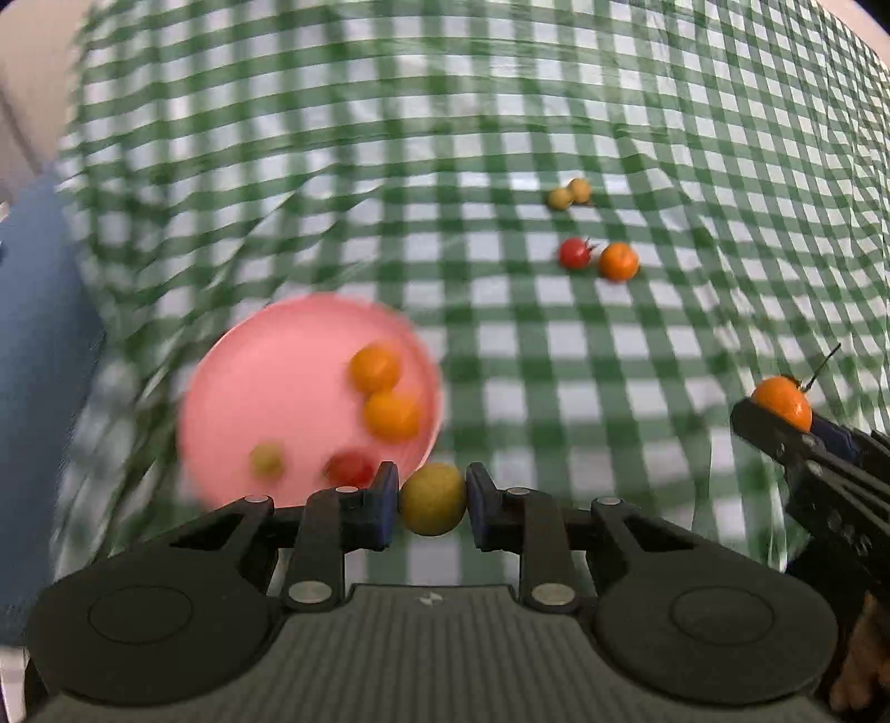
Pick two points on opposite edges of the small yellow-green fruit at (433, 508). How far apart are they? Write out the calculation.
Physical span ≈ 2.4 cm
Edge pixels: (433, 462), (433, 536)
Span in pixels = 536 - 462 = 74 px
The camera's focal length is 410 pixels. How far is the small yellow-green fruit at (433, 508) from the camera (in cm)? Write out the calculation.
Depth = focal length × physical span / span in pixels = 410 × 2.4 / 74 = 13.3 cm
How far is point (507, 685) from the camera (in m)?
0.040
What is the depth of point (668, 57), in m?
0.395
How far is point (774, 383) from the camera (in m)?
0.148
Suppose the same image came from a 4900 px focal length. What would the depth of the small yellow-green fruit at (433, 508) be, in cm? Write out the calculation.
Depth = focal length × physical span / span in pixels = 4900 × 2.4 / 74 = 158.9 cm
